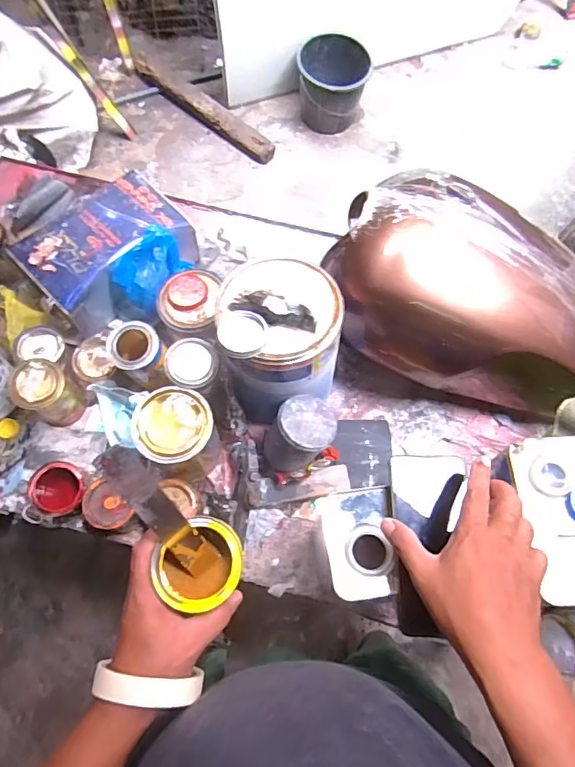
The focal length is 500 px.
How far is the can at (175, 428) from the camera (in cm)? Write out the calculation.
Edge pixels: (174, 386), (174, 476)
True span ≈ 13.0 cm
Span in pixels = 476 − 386 = 90 px
Distance = focal length × true span ÷ span in pixels = 500 × 13.0 ÷ 90 = 72.2 cm
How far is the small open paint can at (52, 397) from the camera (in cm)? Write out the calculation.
Edge pixels: (8, 392), (85, 393)
True span ≈ 11.2 cm
Span in pixels = √((85 − 8)² + (393 − 392)²) = 77 px
Distance = focal length × true span ÷ span in pixels = 500 × 11.2 ÷ 77 = 72.7 cm
